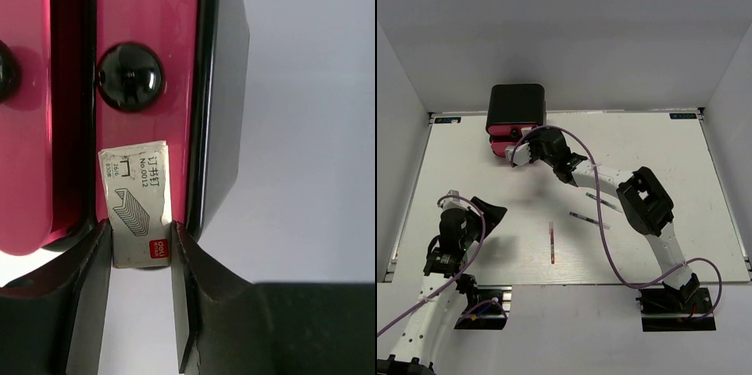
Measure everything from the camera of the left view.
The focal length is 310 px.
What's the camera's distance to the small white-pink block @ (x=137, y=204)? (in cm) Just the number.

13.6

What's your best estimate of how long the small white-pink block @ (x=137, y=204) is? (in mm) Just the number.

55

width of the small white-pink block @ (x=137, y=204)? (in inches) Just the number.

1.1

